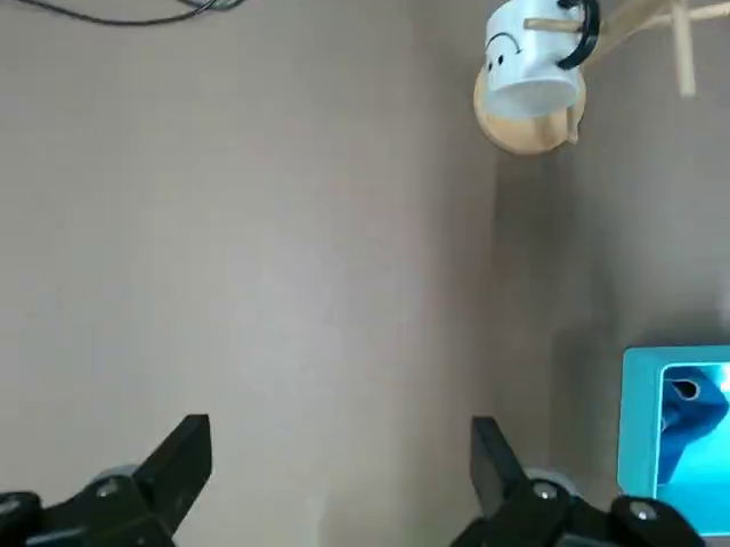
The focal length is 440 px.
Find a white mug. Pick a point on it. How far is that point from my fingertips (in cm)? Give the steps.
Where the fingertips would meet: at (343, 423), depth ~ 15.6 cm
White mug: at (530, 65), depth ~ 39.9 cm
Forward = object depth - fingertip depth = 39.9 - 15.6 = 24.3 cm
Right of the fingertips ~ 15.7 cm
Down from the fingertips ~ -24.6 cm
Straight-line distance = sqrt(forward**2 + right**2 + down**2) = sqrt(24.3**2 + 15.7**2 + (-24.6)**2) = 38.0 cm
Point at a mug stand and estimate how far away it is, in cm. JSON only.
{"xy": [536, 136], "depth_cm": 60.3}
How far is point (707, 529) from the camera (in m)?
0.600
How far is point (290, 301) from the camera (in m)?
0.647
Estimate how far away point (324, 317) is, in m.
0.650
